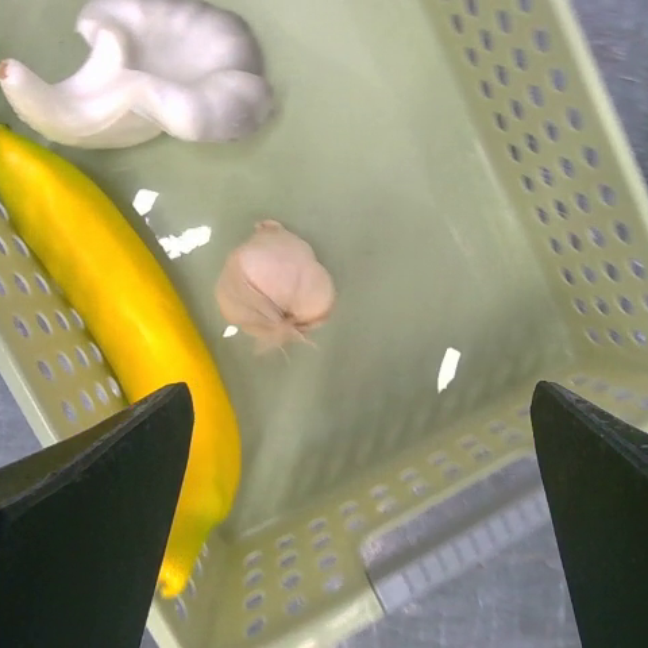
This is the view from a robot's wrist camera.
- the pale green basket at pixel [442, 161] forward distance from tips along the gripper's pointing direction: 0.149 m.
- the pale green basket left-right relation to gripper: Right.
